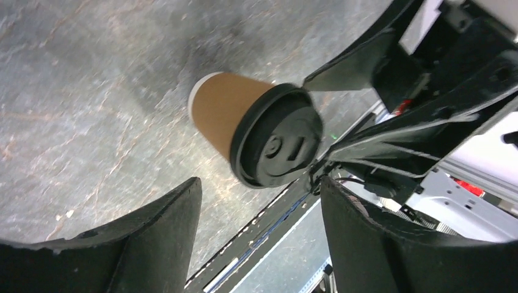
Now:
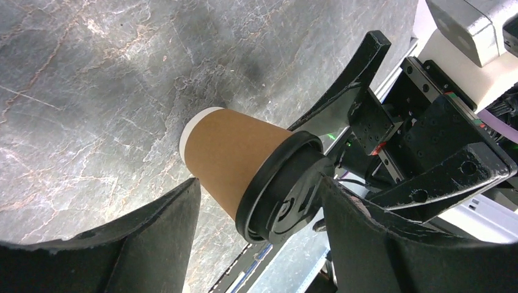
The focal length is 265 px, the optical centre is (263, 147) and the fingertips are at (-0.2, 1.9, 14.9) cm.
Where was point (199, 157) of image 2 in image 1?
[203, 108]
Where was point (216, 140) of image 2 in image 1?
[220, 92]
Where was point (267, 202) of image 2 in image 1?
[258, 138]
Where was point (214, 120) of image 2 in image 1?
[220, 79]
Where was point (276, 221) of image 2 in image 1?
[264, 154]
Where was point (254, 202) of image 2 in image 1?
[244, 134]
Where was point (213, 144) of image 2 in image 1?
[217, 96]
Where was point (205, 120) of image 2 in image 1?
[212, 79]
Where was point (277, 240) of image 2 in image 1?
[268, 182]
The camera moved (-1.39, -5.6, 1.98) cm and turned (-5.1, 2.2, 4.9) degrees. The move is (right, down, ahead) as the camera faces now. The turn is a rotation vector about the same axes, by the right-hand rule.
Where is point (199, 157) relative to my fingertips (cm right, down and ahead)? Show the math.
Same point in image 1: (203, 108)
Lens distortion: small
Corrected for the turn = (203, 108) rotated by (5.1, -2.2, -4.9) degrees = (187, 89)
Disparity in y = 89 - 157 = -68 px
Pixels from centre = 89 - 147 = -58 px
Depth = (focal length · move down - pixels from centre · move ahead) / disparity = (265 · (-5.6) - (-58) · 1.98) / (-68) = (-1484 - (-114.84)) / (-68) = -1369.16 / (-68) = 20.1 cm
Right of the camera = (x - centre x) · depth / focal length = (199 - 263) · 20.1 / 265 = -4.9 cm
Down from the camera = (y - centre y) · depth / focal length = (157 - 147) · 20.1 / 265 = 0.8 cm
From the fingertips = (right, down, depth) - fingertips = (-4.9, 0.8, 20.1) - (-0.2, 1.9, 14.9) = (-4.7, -1.1, 5.2) cm
Between the fingers? no
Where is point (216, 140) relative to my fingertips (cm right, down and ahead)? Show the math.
Same point in image 1: (220, 92)
Lens distortion: small
Corrected for the turn = (220, 92) rotated by (5.1, -2.2, -4.9) degrees = (203, 71)
Disparity in y = 71 - 140 = -69 px
Pixels from centre = 71 - 147 = -76 px
Depth = (focal length · move down - pixels from centre · move ahead) / disparity = (265 · (-5.6) - (-76) · 1.98) / (-69) = (-1484 - (-150.48)) / (-69) = -1333.52 / (-69) = 19.3 cm
Right of the camera = (x - centre x) · depth / focal length = (216 - 263) · 19.3 / 265 = -3.4 cm
Down from the camera = (y - centre y) · depth / focal length = (140 - 147) · 19.3 / 265 = -0.5 cm
From the fingertips = (right, down, depth) - fingertips = (-3.4, -0.5, 19.3) - (-0.2, 1.9, 14.9) = (-3.2, -2.4, 4.4) cm
Between the fingers? no
